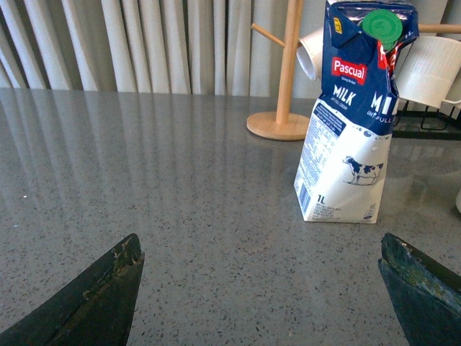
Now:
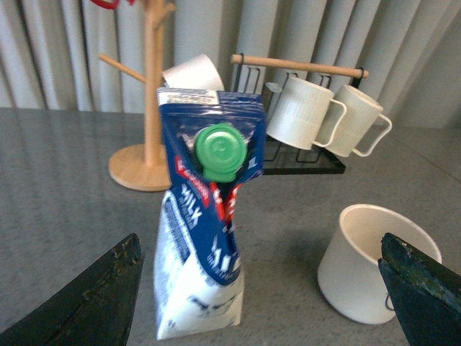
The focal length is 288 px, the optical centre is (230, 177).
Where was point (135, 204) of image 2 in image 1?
[271, 147]
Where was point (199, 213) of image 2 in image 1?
[353, 94]
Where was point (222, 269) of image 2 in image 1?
[383, 113]
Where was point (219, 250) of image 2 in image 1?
[380, 98]
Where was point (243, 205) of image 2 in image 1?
hidden
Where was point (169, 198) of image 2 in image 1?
[319, 103]
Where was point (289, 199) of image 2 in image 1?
[416, 155]
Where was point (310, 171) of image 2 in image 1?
[437, 137]
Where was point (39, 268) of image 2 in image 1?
[208, 174]
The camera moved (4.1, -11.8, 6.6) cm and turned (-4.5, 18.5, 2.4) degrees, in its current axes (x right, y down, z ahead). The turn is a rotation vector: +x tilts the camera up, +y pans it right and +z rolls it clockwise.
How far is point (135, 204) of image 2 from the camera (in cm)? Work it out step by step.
Same point in image 1: (271, 147)
Lens distortion: small
Without the rotation = (271, 147) rotated by (4.5, -18.5, -2.4) degrees = (175, 124)
Disparity in y = 124 − 204 = -80 px
Pixels from centre = 124 − 177 = -53 px
Depth = (focal length × move down − pixels from centre × move ahead) ÷ disparity = (288 × (-11.8) − (-53) × 6.6) ÷ (-80) = (-3398.4 − (-349.8)) ÷ (-80) = -3048.6 ÷ (-80) = 38.1 cm
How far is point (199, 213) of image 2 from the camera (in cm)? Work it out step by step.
Same point in image 1: (353, 94)
Lens distortion: small
Without the rotation = (353, 94) rotated by (4.5, -18.5, -2.4) degrees = (251, 73)
Disparity in y = 73 − 213 = -140 px
Pixels from centre = 73 − 177 = -104 px
Depth = (focal length × move down − pixels from centre × move ahead) ÷ disparity = (288 × (-11.8) − (-104) × 6.6) ÷ (-140) = (-3398.4 − (-686.4)) ÷ (-140) = -2712 ÷ (-140) = 19.4 cm
